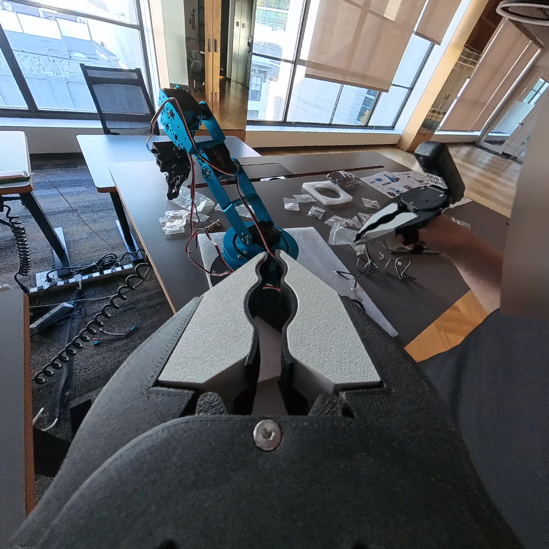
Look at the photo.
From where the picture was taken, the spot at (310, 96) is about 406.7 centimetres away.
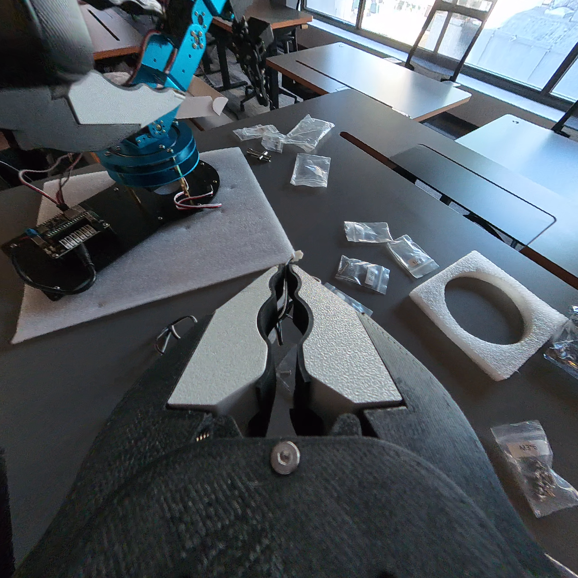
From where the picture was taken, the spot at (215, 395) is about 6.6 centimetres away.
